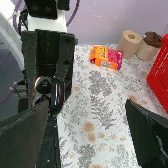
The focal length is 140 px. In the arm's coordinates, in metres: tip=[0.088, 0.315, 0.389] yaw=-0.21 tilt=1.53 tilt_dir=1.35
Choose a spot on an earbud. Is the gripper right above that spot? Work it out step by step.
Earbud: pixel (44, 86)
Going straight down, the gripper lands at: (74, 161)
Offset right in the picture ≈ -0.053 m
Offset up in the picture ≈ 0.027 m
Picture right, in the arm's axes = (cos(yaw), sin(yaw)) = (cos(-0.21), sin(-0.21)) = (0.978, -0.208)
Picture up, in the arm's axes = (-sin(yaw), cos(yaw)) = (0.208, 0.978)
Move = offset right × picture right + offset up × picture up = -0.053 × (0.978, -0.208) + 0.027 × (0.208, 0.978) = (-0.046, 0.037) m
New position = tip + move = (0.088, 0.315) + (-0.046, 0.037) = (0.042, 0.352) m
Length of the move = √((-0.046)² + 0.037²) = 0.059 m
Lined up (within 0.02 m)? 0.059 ≥ 0.02, so no
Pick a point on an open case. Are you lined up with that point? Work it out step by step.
Open case: pixel (56, 95)
Going straight down, the gripper lands at: (74, 161)
Offset right in the picture ≈ -0.035 m
Offset up in the picture ≈ 0.012 m
Picture right, in the arm's axes = (cos(yaw), sin(yaw)) = (cos(-0.21), sin(-0.21)) = (0.978, -0.208)
Picture up, in the arm's axes = (-sin(yaw), cos(yaw)) = (0.208, 0.978)
Move = offset right × picture right + offset up × picture up = -0.035 × (0.978, -0.208) + 0.012 × (0.208, 0.978) = (-0.032, 0.019) m
New position = tip + move = (0.088, 0.315) + (-0.032, 0.019) = (0.056, 0.334) m
Length of the move = √((-0.032)² + 0.019²) = 0.037 m
Lined up (within 0.02 m)? 0.037 ≥ 0.02, so no
